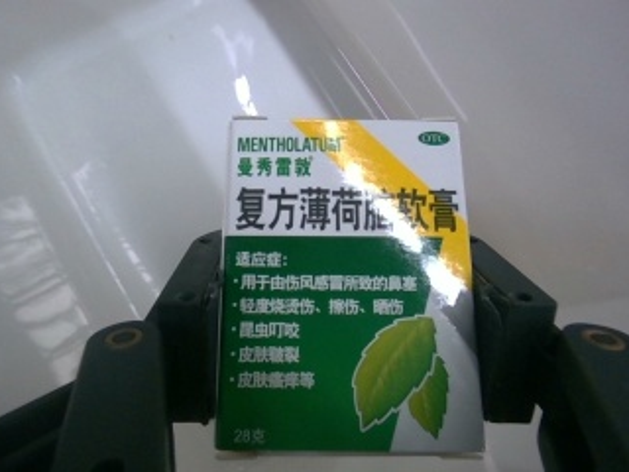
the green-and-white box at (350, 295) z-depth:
0.091 m
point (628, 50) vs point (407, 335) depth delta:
0.159 m
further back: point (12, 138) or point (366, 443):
Point (12, 138)
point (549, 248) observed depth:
0.218 m
